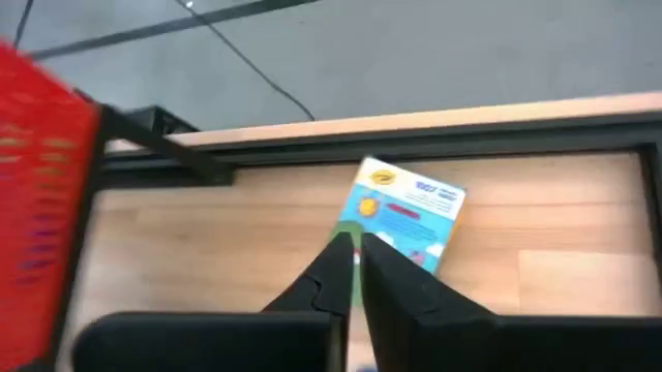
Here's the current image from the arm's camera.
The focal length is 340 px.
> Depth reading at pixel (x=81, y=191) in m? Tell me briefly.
I'd estimate 0.165 m.
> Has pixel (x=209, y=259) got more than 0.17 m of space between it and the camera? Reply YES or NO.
YES
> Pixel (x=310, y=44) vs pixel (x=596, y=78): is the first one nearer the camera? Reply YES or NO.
NO
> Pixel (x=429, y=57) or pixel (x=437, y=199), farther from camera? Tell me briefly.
That's pixel (x=429, y=57).
